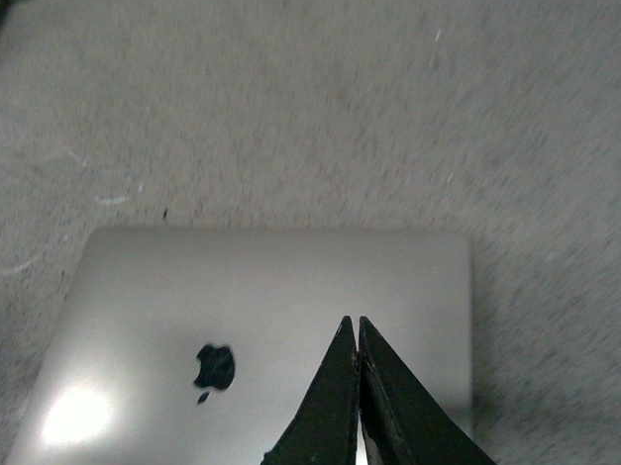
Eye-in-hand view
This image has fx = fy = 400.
is the point at x=57, y=90 behind the point at x=386, y=424 depth-wise
Write 1 for yes and 0 for no.
=> 1
How far does the camera sit from the point at x=345, y=141 (m)?
=> 0.322 metres
Compute the depth of the point at x=589, y=141 in camera coordinates. I need it in m.
=> 0.279 metres
